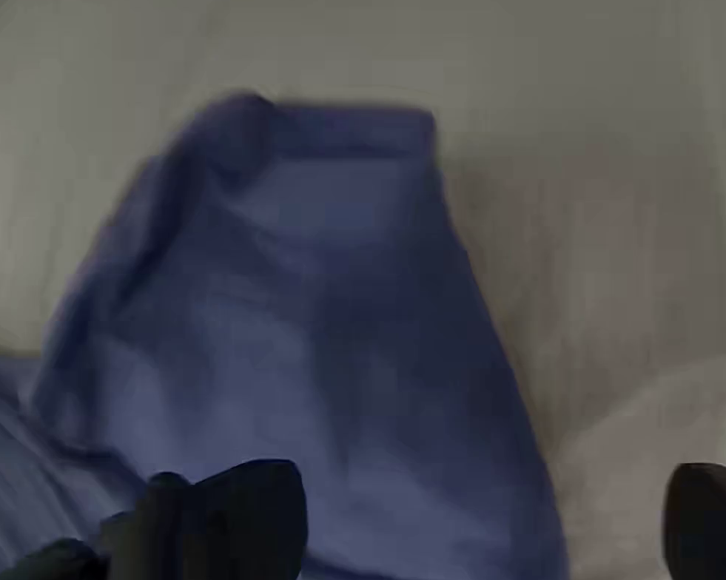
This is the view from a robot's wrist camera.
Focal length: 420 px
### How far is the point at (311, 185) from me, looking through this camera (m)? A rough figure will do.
0.15 m

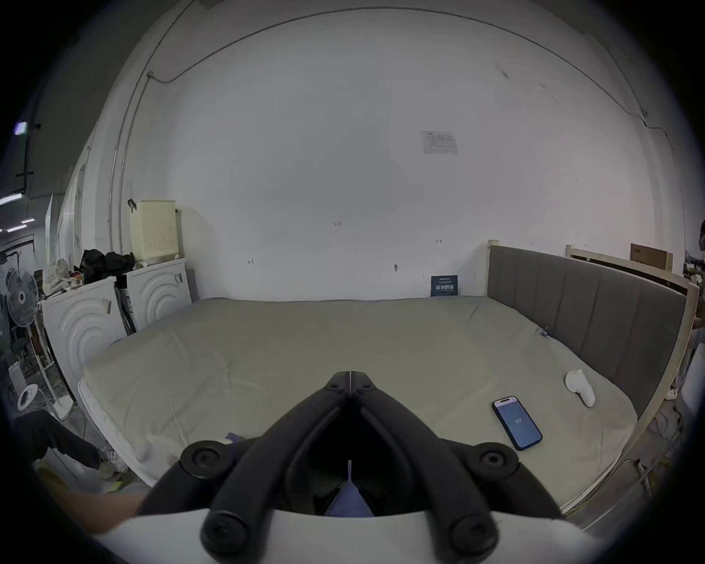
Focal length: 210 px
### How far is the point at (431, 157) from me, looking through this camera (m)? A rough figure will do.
1.08 m

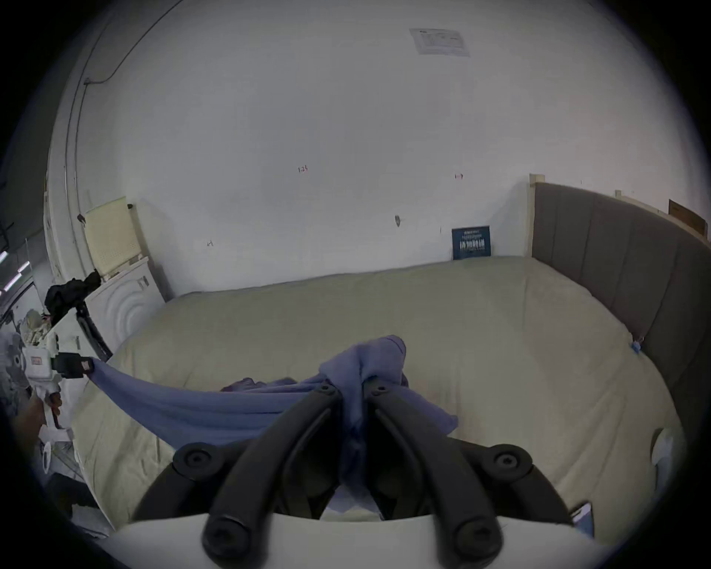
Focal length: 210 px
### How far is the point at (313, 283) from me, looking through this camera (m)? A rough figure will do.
0.87 m

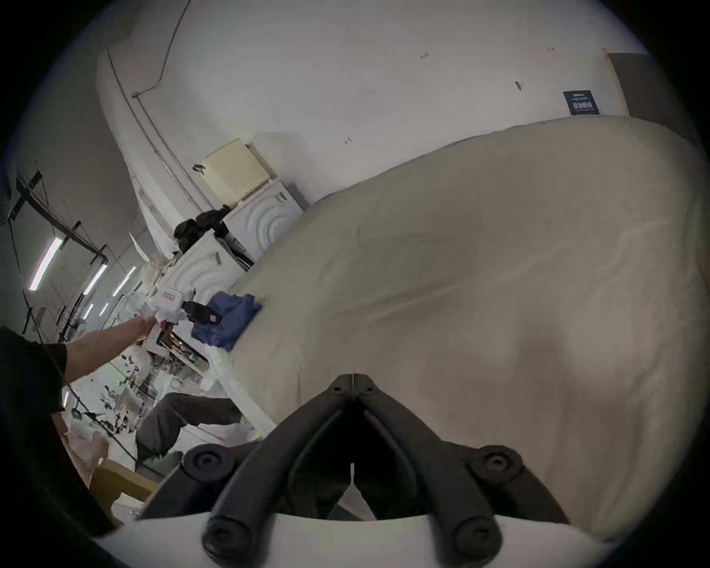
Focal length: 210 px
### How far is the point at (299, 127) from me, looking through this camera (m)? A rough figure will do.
1.11 m

